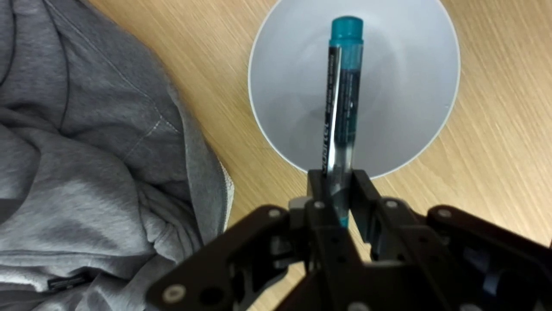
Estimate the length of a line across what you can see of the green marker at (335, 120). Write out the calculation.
Physical size ≈ 1.5 cm
Edges: (324, 120), (356, 122)
Size in pixels = √((356 - 324)² + (122 - 120)²) = 32 px
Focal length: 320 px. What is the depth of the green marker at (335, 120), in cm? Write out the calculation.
Distance from the camera = focal length × physical size / size in pixels = 320 × 1.5 / 32 = 15.0 cm
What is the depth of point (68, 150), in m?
0.257
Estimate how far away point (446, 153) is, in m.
0.338
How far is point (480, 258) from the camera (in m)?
0.107
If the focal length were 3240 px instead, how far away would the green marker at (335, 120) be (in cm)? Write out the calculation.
Distance from the camera = focal length × physical size / size in pixels = 3240 × 1.5 / 32 = 151.9 cm
